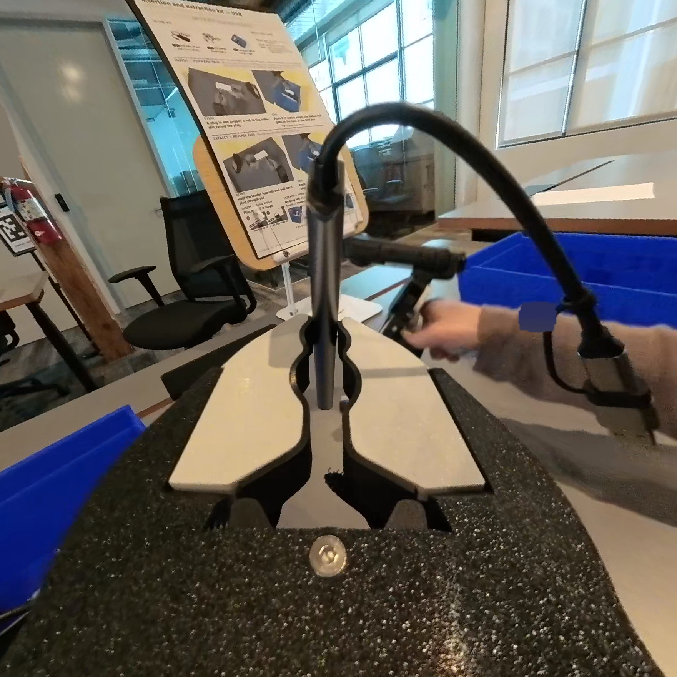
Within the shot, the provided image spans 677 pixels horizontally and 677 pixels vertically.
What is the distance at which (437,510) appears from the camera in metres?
0.060

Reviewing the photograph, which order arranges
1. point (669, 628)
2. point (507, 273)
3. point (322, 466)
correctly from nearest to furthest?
point (669, 628) < point (322, 466) < point (507, 273)

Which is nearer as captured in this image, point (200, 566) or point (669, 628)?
point (200, 566)

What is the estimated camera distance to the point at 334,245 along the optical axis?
96mm

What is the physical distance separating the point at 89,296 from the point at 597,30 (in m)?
4.897

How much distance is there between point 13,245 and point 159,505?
3051 mm

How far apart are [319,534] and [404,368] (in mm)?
55

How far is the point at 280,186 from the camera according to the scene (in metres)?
0.573

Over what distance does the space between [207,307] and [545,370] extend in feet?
5.112

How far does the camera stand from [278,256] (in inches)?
22.14

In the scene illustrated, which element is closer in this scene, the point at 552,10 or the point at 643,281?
the point at 643,281

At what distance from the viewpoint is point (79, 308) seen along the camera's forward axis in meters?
2.060

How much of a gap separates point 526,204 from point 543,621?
3.53 inches

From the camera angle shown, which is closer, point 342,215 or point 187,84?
point 342,215

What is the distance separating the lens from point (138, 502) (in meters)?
0.057

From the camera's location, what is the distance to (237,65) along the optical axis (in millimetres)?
542

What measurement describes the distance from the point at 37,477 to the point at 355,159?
189.88 inches

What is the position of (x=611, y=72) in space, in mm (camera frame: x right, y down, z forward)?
(2539, -2480, 3025)

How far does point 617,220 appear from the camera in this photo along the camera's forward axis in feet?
2.350

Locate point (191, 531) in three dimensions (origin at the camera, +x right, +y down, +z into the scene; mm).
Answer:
(-26, 34, 53)

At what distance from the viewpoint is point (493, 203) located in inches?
43.45

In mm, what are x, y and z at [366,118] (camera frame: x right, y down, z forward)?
(7, -53, 76)

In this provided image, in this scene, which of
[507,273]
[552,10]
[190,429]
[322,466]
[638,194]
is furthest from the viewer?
[552,10]
